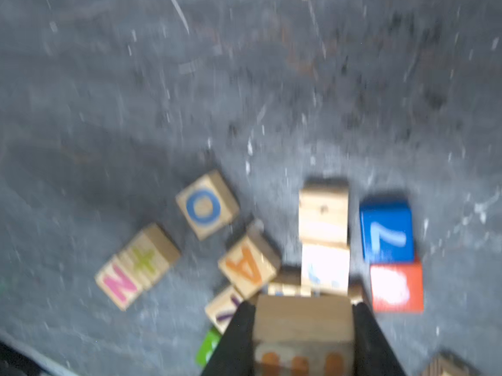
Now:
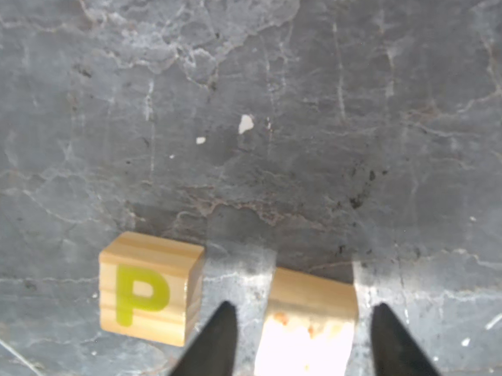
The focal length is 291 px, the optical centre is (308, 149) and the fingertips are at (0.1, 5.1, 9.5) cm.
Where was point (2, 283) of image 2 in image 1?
out of view
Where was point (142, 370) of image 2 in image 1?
[259, 33]
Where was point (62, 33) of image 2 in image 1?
out of view
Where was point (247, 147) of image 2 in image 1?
out of view
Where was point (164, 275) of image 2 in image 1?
out of view
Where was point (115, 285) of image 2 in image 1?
out of view
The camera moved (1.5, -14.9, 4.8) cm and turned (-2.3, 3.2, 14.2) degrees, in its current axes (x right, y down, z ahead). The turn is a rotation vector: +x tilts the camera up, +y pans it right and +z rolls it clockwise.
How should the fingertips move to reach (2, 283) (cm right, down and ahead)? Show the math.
In image 1: out of view, so can't triangulate
Depth by eye ~ 11.6 cm
Right of the camera ~ -12.2 cm
Down from the camera ~ 5.0 cm
From the fingertips = (right, down, depth) - fingertips = (-12.2, 5.0, 11.6) - (0.1, 5.1, 9.5) = (-12.3, -0.1, 2.1) cm
Between the fingers? no
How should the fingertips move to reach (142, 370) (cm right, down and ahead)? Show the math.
In image 1: (259, 33)
Lens distortion: small
Corrected for the turn = (259, 33) rotated by (2.3, -3.2, -14.2) degrees = (212, 36)
Disparity in y = 36 - 370 = -334 px
Pixels from centre = 36 - 149 = -113 px
Depth = (focal length * move down - pixels from centre * move ahead) / disparity = (291 * (-14.9) - (-113) * 4.8) / (-334) = (-4335.9 - (-542.4)) / (-334) = -3793.5 / (-334) = 11.4 cm
Right of the camera ~ -6.5 cm
Down from the camera ~ 8.1 cm
From the fingertips = (right, down, depth) - fingertips = (-6.5, 8.1, 11.4) - (0.1, 5.1, 9.5) = (-6.6, 3.0, 1.9) cm
Between the fingers? no
